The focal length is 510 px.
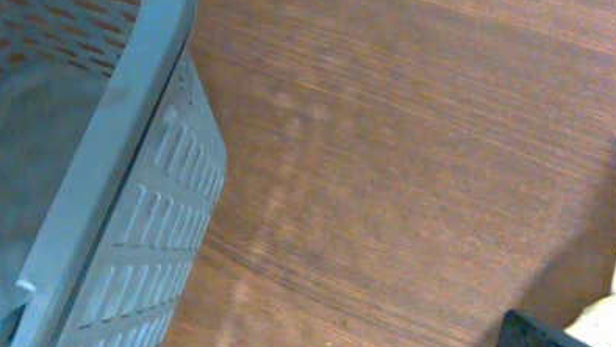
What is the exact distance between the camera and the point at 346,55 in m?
0.446

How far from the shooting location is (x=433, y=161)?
422 mm

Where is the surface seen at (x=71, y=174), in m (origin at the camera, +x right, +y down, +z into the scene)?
(-0.067, 0.000, 0.138)

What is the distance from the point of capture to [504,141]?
16.58 inches

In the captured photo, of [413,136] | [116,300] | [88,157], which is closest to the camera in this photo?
[88,157]

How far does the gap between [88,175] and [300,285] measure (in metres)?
0.291

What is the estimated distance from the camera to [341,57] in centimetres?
44.6

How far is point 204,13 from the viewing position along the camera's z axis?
465mm

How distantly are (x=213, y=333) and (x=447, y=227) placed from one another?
0.204 meters

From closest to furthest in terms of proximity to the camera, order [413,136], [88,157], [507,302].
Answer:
[88,157], [507,302], [413,136]

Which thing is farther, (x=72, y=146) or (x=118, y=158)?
(x=72, y=146)

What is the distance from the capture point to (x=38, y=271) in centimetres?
13.4

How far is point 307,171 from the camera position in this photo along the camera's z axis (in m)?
0.427

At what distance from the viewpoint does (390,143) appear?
16.83 inches

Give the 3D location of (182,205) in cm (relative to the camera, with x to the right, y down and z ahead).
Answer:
(-7.6, 1.9, 29.8)

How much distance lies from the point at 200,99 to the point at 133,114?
0.135 m

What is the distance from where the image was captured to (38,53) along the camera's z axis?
0.404m

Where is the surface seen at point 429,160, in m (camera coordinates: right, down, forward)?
(0.096, -0.011, 0.422)

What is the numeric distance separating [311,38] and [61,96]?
22.5cm

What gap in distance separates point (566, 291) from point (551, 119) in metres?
0.132

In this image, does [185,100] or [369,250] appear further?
[369,250]

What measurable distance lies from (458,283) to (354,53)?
0.676ft

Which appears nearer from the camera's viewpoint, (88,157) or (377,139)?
(88,157)
